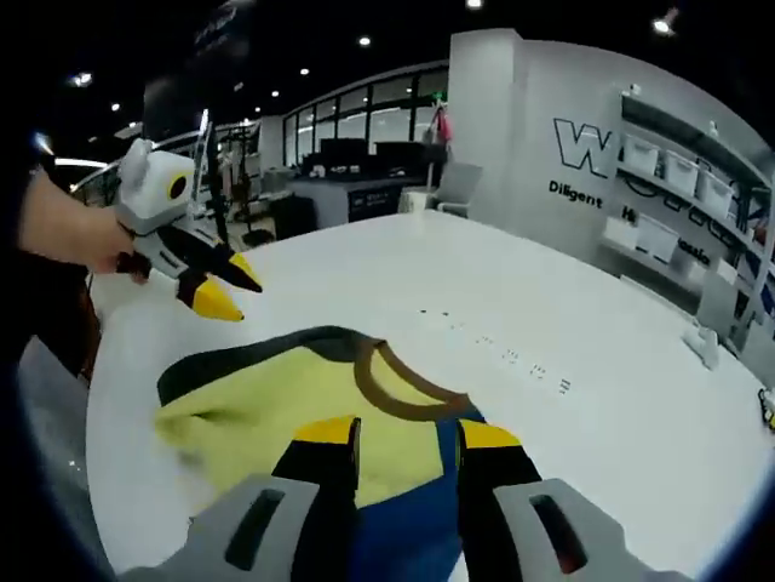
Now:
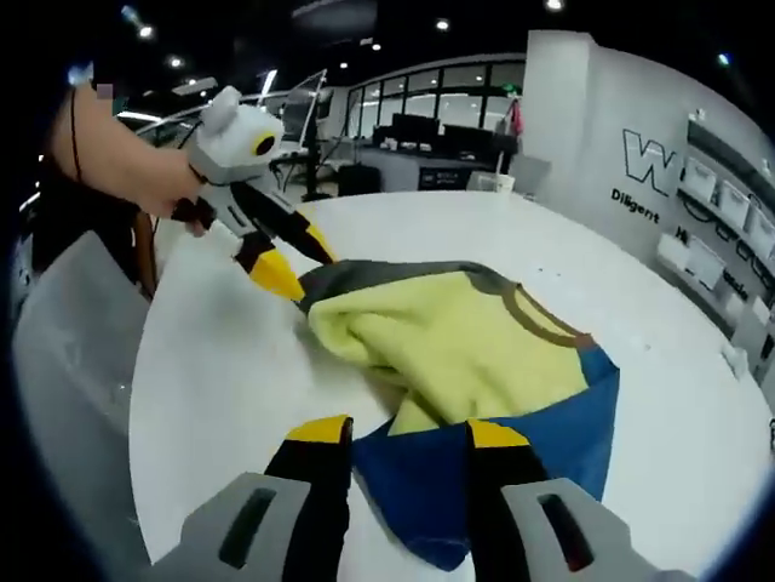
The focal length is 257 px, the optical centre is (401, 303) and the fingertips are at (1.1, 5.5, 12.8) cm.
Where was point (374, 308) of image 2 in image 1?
[208, 409]
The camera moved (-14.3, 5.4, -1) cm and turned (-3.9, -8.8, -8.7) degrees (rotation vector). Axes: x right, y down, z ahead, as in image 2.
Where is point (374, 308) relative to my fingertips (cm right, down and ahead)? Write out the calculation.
In image 1: (208, 409)
Lens distortion: too large to triangulate
Depth by eye ≈ 20.4 cm
Right of the camera = (x − centre x) × depth ÷ focal length = (374 − 401) × 20.4 ÷ 257 = -2.1 cm
Down from the camera = (y − centre y) × depth ÷ focal length = (308 − 303) × 20.4 ÷ 257 = 0.4 cm
From the fingertips = (right, down, depth) − fingertips = (-2.1, 0.4, 20.4) − (1.1, 5.5, 12.8) = (-3.2, -5.1, 7.6) cm
Would closing now pinch that exact spot? no
